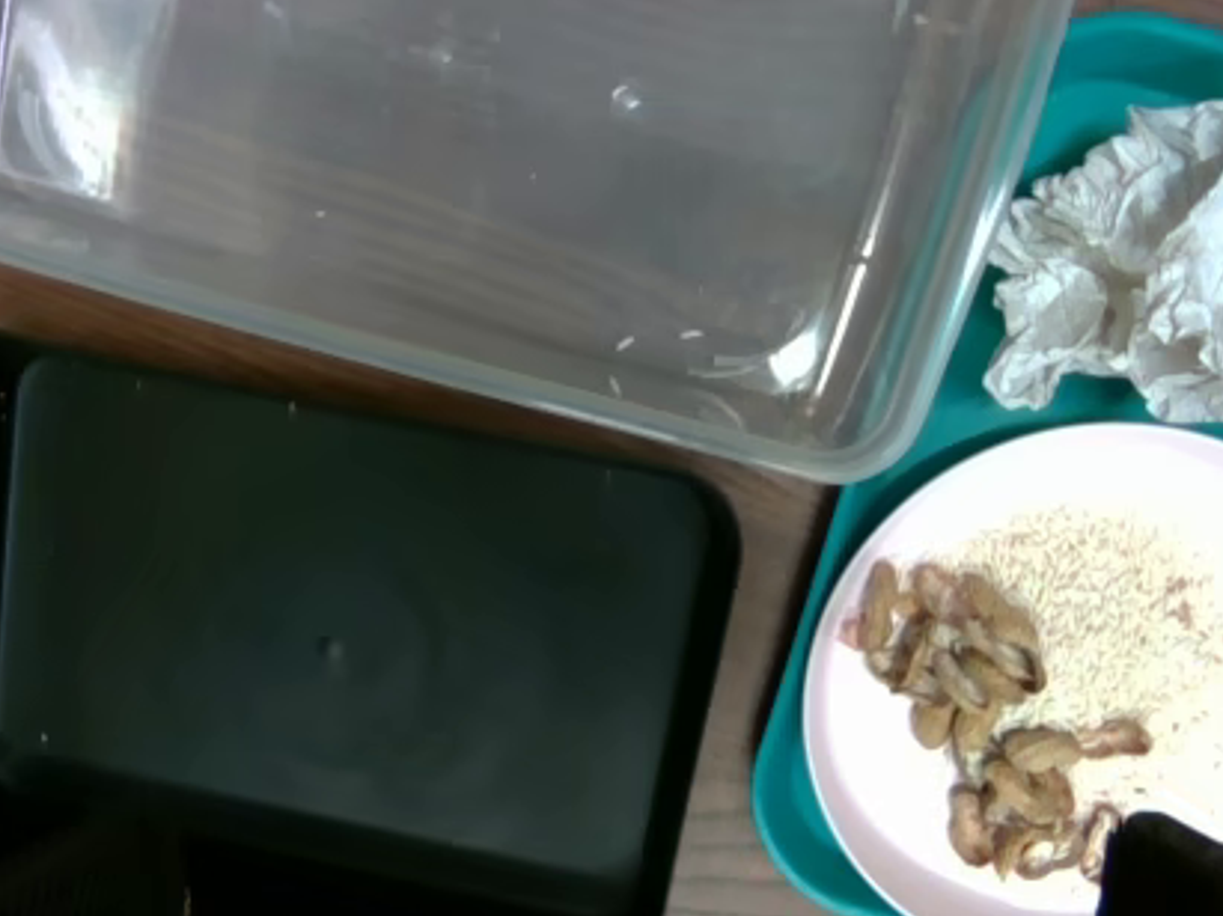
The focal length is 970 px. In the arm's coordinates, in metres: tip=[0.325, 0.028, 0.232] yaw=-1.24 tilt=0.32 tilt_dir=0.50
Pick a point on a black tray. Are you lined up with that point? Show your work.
Black tray: pixel (361, 623)
Spot straight below the gripper: (682, 513)
Gap right in the image ~ -0.114 m
Gap up in the image ~ -0.041 m
Image right, in the arm's axes = (cos(yaw), sin(yaw)) = (cos(-1.24), sin(-1.24)) = (0.325, -0.946)
Image up, in the arm's axes = (-sin(yaw), cos(yaw)) = (0.946, 0.325)
Move = gap right * image right + gap up * image up = -0.114 * (0.325, -0.946) + (-0.041) * (0.946, 0.325) = (-0.076, 0.095) m
New position = tip + move = (0.325, 0.028) + (-0.076, 0.095) = (0.249, 0.123) m
Distance to move = sqrt((-0.076)**2 + 0.095**2) = 0.122 m
Lined up (within 0.02 m)? 0.122 >= 0.02, so no
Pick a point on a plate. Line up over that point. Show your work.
Plate: pixel (1167, 477)
Spot straight below the gripper: (682, 513)
Gap right in the image ~ 0.153 m
Gap up in the image ~ 0.017 m
Image right, in the arm's axes = (cos(yaw), sin(yaw)) = (cos(-1.24), sin(-1.24)) = (0.325, -0.946)
Image up, in the arm's axes = (-sin(yaw), cos(yaw)) = (0.946, 0.325)
Move = gap right * image right + gap up * image up = 0.153 * (0.325, -0.946) + 0.017 * (0.946, 0.325) = (0.066, -0.139) m
New position = tip + move = (0.325, 0.028) + (0.066, -0.139) = (0.391, -0.111) m
Distance to move = sqrt(0.066**2 + (-0.139)**2) = 0.154 m
Lined up to begin with (within 0.02 m)? 0.154 >= 0.02, so no
